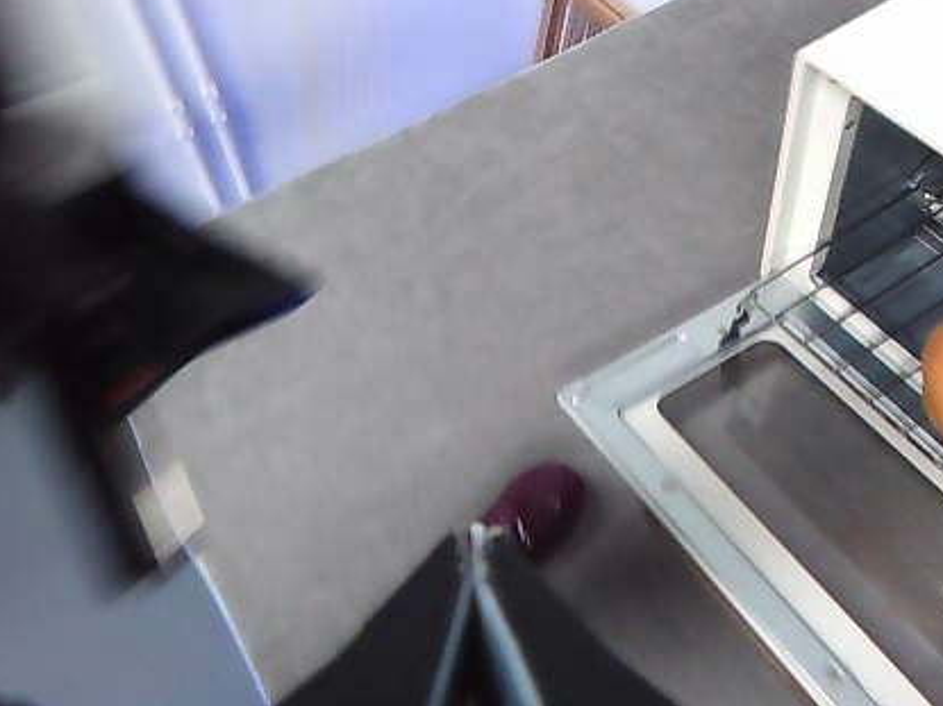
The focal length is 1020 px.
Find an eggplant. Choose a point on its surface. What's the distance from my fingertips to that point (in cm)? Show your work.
Where the fingertips would meet: at (480, 557), depth ≈ 13.4 cm
Eggplant: at (532, 502), depth ≈ 54.4 cm
Forward = object depth − fingertip depth = 54.4 − 13.4 = 41.0 cm
Right of the fingertips ≈ 2.8 cm
Down from the fingertips ≈ 5.0 cm
Total distance = √(forward² + right² + down²) = √(41.0² + 2.8² + 5.0²) = 41.4 cm
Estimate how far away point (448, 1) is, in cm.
149.9
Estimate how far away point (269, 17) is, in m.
1.386
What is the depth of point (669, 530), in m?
0.571
